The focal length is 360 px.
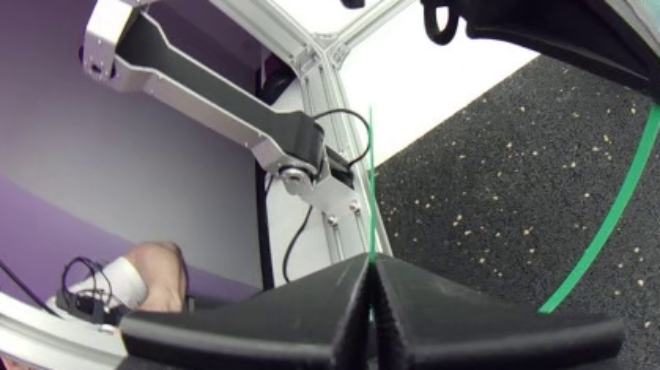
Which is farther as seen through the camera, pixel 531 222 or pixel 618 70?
pixel 531 222

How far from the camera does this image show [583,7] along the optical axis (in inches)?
3.36

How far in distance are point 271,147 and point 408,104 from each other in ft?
0.843

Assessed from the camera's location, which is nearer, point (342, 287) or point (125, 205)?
point (342, 287)

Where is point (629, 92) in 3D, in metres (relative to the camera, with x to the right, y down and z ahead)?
(0.338, -0.104, 0.293)

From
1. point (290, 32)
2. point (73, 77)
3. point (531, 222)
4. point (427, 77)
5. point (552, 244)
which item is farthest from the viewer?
point (73, 77)

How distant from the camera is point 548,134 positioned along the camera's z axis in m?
0.354

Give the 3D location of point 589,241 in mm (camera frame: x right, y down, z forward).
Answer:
(250, 60, 280)

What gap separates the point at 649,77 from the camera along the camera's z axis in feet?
0.236

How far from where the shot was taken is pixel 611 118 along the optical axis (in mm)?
302

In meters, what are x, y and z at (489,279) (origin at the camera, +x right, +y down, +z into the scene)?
(0.165, 0.102, 0.342)

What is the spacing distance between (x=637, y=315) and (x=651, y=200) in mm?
115

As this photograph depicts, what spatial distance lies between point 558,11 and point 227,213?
1556 mm

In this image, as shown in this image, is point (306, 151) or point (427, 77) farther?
point (427, 77)

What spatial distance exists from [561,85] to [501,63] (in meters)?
0.113

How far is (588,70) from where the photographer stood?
93 millimetres

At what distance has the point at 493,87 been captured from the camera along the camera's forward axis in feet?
1.426

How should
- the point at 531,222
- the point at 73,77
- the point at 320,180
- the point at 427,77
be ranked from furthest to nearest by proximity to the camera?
the point at 73,77, the point at 427,77, the point at 320,180, the point at 531,222

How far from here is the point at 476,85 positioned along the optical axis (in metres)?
0.472

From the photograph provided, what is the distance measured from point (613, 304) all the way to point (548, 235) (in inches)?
4.04

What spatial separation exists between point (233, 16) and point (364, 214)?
1.589 feet

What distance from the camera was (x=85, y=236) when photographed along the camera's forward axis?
1058 millimetres

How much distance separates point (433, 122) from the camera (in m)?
0.500
